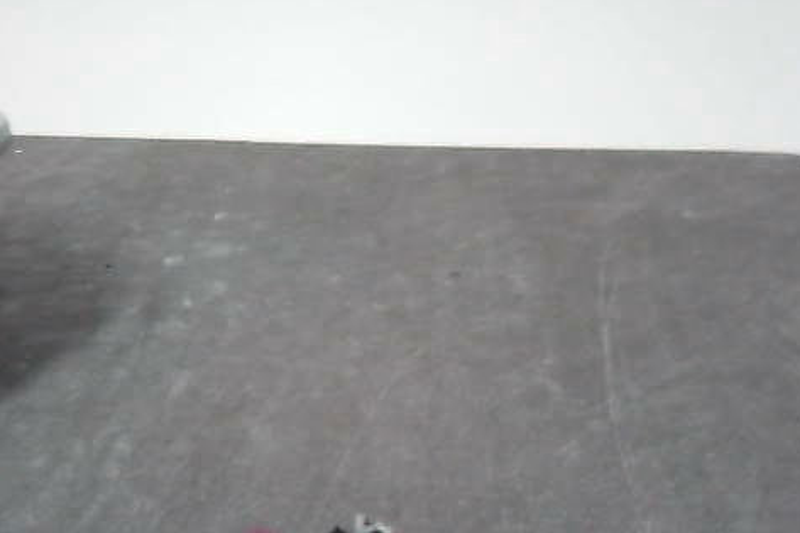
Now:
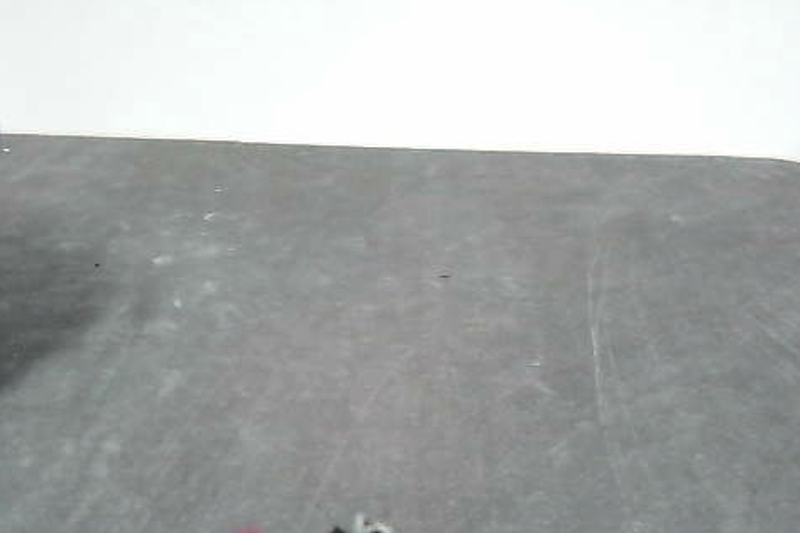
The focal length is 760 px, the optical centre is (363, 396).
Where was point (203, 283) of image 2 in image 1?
[214, 283]
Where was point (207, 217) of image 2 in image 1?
[217, 217]
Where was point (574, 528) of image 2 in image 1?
[585, 528]
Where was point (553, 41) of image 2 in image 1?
[564, 37]
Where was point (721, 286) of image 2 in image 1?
[733, 283]
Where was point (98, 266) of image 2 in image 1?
[110, 267]
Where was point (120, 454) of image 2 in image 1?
[132, 454]
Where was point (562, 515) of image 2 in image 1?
[573, 514]
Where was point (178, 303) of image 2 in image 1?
[189, 303]
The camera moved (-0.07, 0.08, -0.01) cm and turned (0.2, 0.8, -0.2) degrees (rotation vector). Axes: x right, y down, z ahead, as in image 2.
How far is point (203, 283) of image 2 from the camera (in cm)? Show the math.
In image 1: (214, 283)
Lens distortion: small
Without the rotation = (214, 283) rotated by (-0.2, -0.8, 0.2) degrees = (203, 285)
Shift in y = 285 - 283 = 2 px, too small to triangulate
Depth ≈ 47.9 cm
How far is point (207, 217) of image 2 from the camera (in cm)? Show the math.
In image 1: (217, 217)
Lens distortion: small
Without the rotation = (217, 217) rotated by (-0.2, -0.8, 0.2) degrees = (207, 219)
Shift in y = 219 - 217 = 2 px, too small to triangulate
Depth ≈ 56.8 cm
